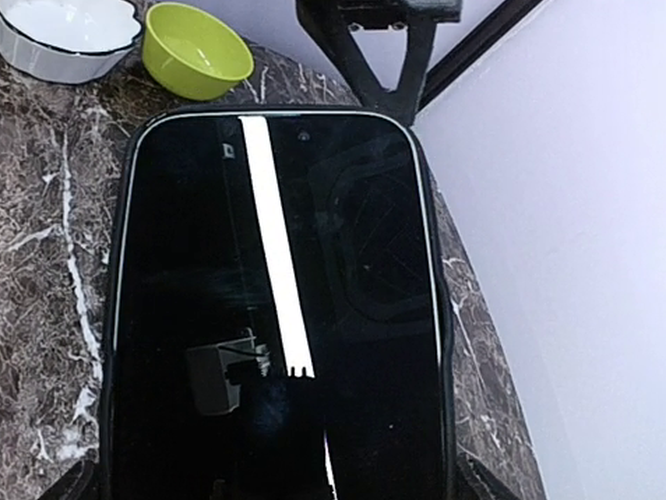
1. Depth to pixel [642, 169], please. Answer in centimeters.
Roughly 51.2 cm
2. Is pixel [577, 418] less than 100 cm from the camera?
Yep
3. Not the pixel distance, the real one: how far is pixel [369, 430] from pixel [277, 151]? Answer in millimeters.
Roughly 65 mm
